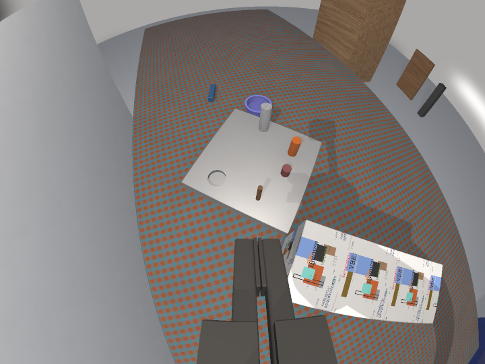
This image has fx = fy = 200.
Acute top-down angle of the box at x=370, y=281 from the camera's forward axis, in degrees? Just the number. 69
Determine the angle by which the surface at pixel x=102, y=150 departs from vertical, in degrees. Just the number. 0
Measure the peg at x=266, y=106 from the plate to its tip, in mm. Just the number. 58
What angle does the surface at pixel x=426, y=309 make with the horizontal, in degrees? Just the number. 0
